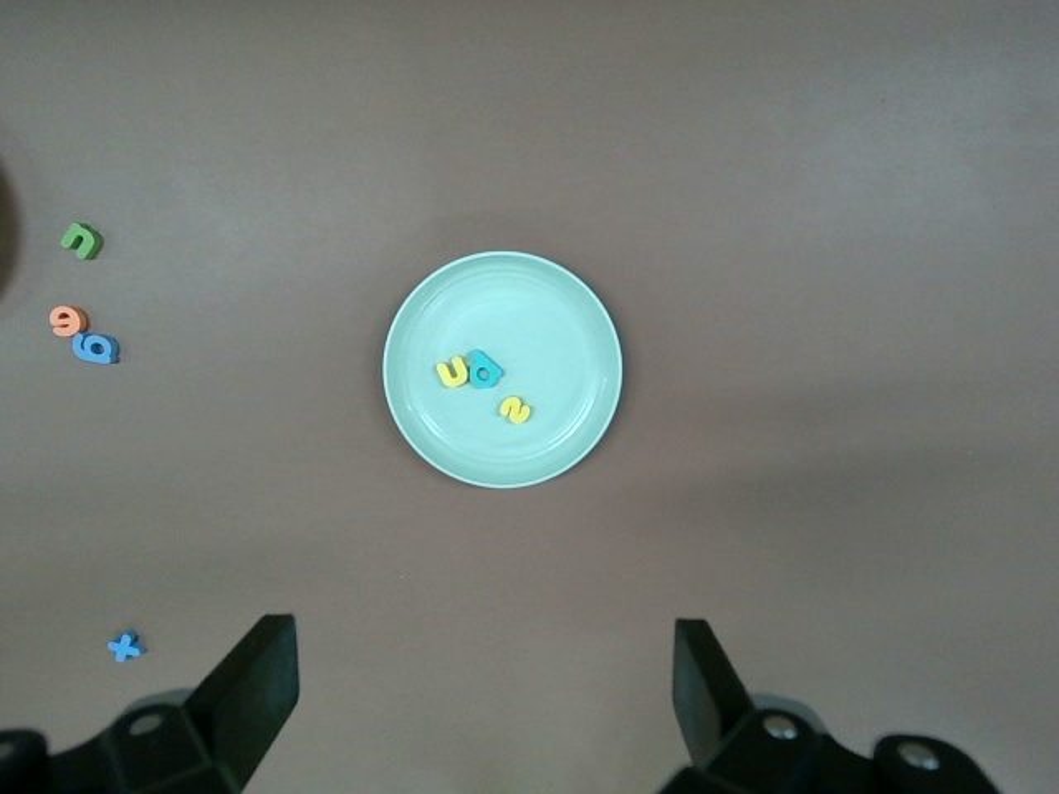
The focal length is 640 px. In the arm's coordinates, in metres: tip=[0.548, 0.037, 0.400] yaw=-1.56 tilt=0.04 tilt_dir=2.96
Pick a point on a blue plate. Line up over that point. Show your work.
Blue plate: pixel (505, 305)
Going straight down, the gripper lands at: (519, 400)
Error right in the image: about -0.010 m
Error up in the image: about 0.082 m
Image right, in the arm's axes = (cos(yaw), sin(yaw)) = (cos(-1.56), sin(-1.56)) = (0.011, -1.000)
Image up, in the arm's axes = (-sin(yaw), cos(yaw)) = (1.000, 0.011)
Move = error right * image right + error up * image up = -0.010 * (0.011, -1.000) + 0.082 * (1.000, 0.011) = (0.082, 0.011) m
Target = tip + move = (0.548, 0.037) + (0.082, 0.011) = (0.630, 0.048) m
Distance to move = sqrt(0.082^2 + 0.011^2) = 0.083 m
Lined up before moving (within 0.02 m)? 0.083 >= 0.02, so no
